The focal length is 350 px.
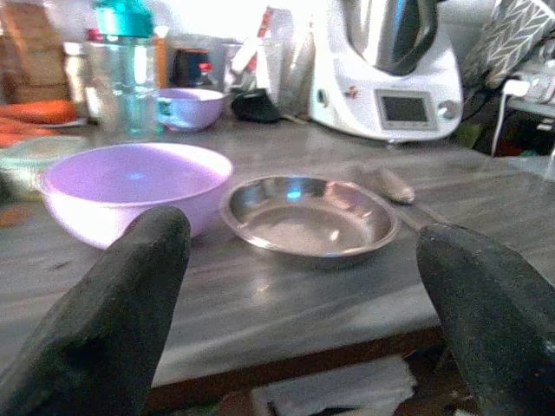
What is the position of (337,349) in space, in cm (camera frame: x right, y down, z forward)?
(3.9, 9.6, 24.1)

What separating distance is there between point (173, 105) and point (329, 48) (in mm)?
309

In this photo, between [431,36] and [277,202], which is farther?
[431,36]

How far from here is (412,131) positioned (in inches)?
26.07

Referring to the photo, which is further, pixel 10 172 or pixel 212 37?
pixel 212 37

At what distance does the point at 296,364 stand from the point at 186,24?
30.06 inches

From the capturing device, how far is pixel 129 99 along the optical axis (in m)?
0.448

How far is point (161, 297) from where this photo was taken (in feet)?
0.259

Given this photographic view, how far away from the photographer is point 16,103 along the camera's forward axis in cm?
62.6

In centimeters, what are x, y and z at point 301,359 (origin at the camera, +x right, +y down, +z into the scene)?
(1.3, 10.0, 23.4)

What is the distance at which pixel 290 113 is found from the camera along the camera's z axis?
842mm

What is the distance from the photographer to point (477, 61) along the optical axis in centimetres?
87.6

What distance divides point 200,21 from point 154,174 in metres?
0.575

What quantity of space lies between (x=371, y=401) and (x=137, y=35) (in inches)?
31.94

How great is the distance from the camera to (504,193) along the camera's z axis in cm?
48.7

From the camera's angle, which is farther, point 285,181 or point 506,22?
point 506,22

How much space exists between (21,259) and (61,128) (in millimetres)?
421

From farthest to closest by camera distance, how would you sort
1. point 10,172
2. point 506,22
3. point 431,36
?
point 506,22
point 431,36
point 10,172

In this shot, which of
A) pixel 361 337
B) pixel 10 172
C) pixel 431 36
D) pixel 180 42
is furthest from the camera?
pixel 180 42

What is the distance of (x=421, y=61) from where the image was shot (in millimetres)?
724

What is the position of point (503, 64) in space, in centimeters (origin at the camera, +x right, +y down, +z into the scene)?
(52.5, -33.9, 83.3)

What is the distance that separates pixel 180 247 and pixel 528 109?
3.139 feet

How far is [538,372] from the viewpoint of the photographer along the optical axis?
0.196ft
